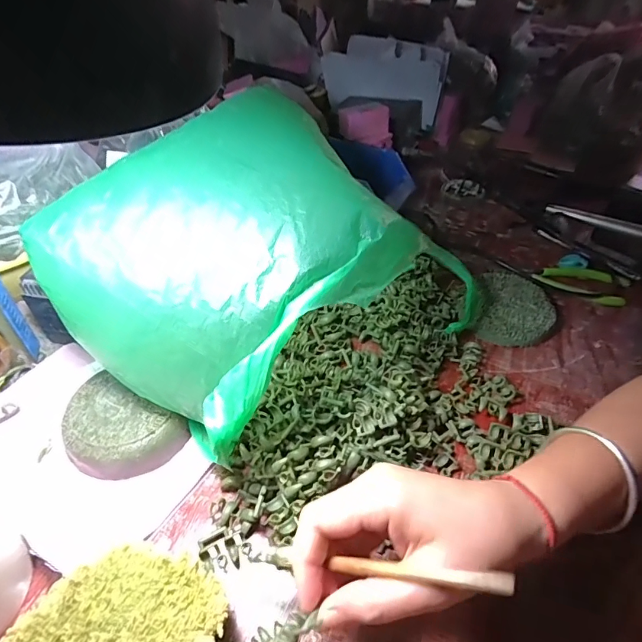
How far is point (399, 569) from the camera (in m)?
0.22
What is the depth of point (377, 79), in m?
0.79
